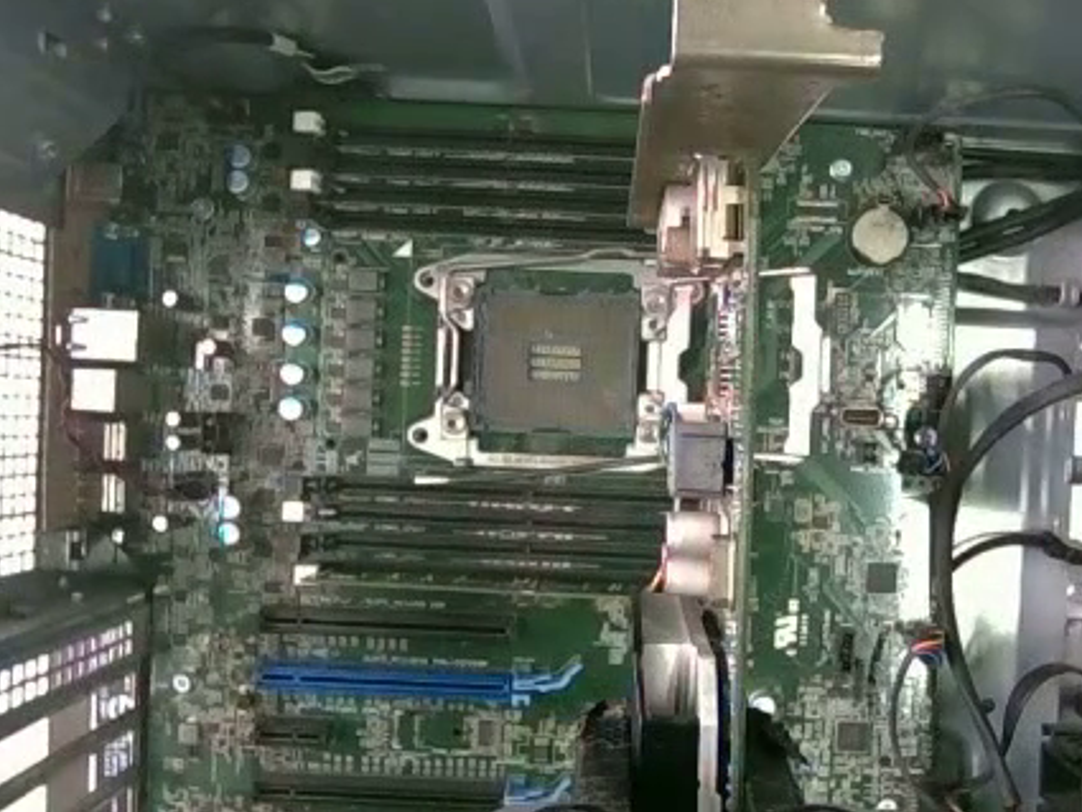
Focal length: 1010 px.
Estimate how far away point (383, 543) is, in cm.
35.6
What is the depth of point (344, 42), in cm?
30.8
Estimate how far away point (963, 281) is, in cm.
36.7
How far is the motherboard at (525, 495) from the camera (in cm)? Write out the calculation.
Physical size ≈ 29.3 cm
Endpoints: (101, 508), (934, 484)
Apparent size = √((934 − 101)² + (508 − 484)²) = 833 px
Distance = focal length × physical size ÷ apparent size = 1010 × 29.3 ÷ 833 = 35.5 cm
